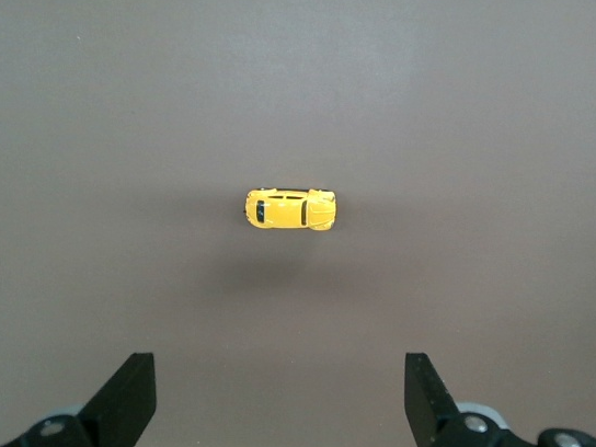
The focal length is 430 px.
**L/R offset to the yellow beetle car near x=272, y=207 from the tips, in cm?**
Taken left-right from the claw, the yellow beetle car near x=272, y=207 is located 2.9 cm to the left.

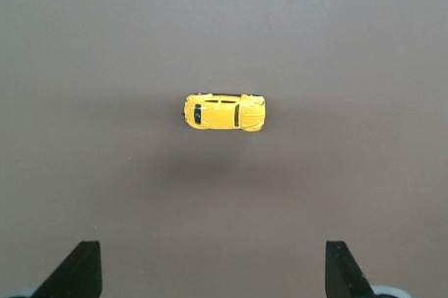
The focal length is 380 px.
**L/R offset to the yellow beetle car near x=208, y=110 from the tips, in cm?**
Taken left-right from the claw, the yellow beetle car near x=208, y=110 is located 2.7 cm to the left.

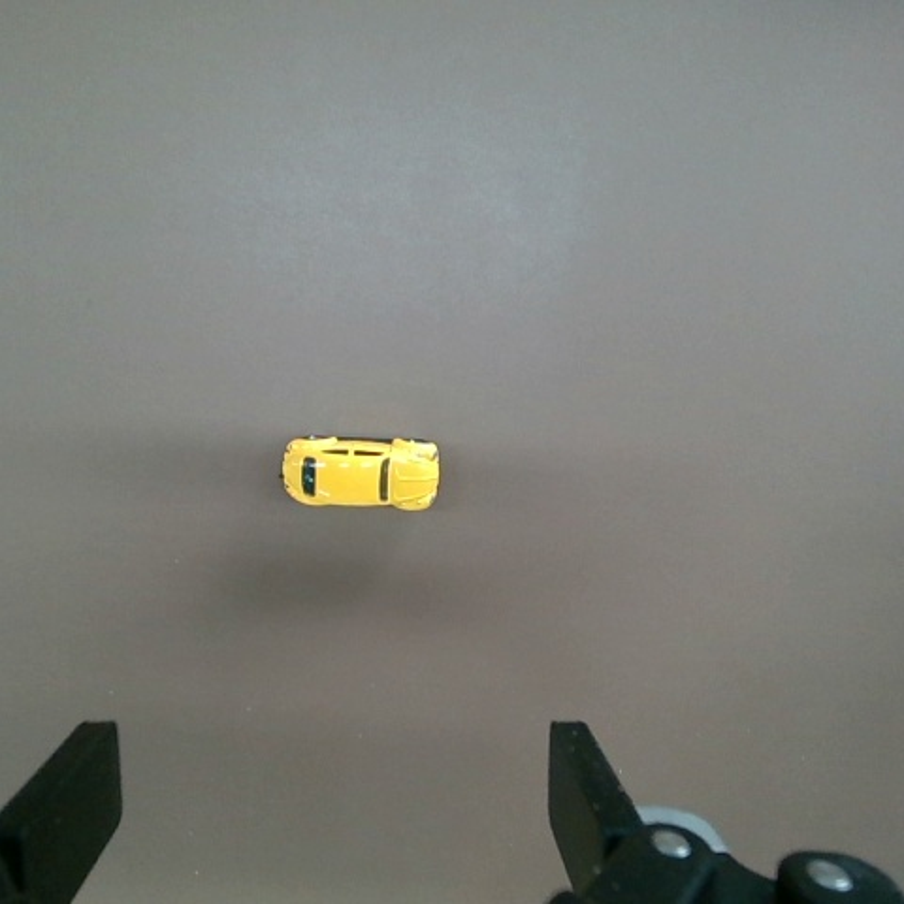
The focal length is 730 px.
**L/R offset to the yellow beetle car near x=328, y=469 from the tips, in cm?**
Taken left-right from the claw, the yellow beetle car near x=328, y=469 is located 2.4 cm to the left.

